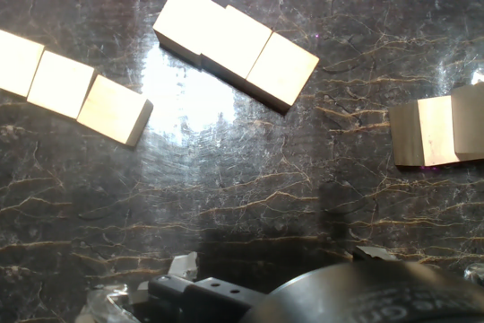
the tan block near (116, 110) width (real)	2.5 inches
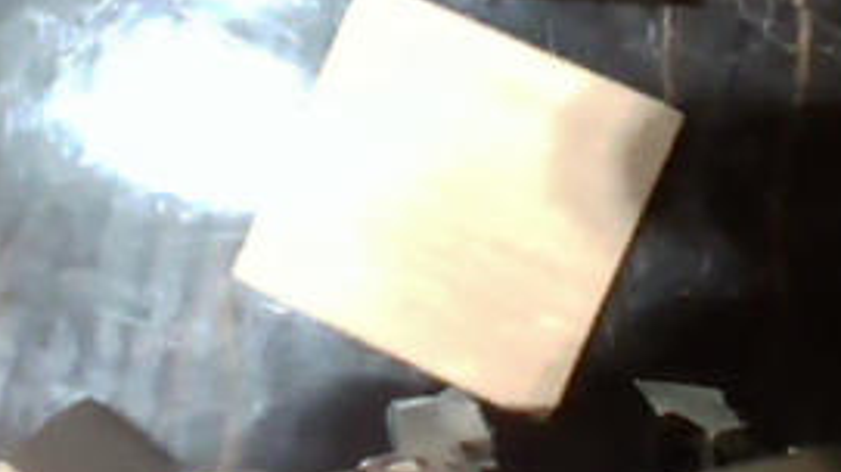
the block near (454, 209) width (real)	1.9 inches
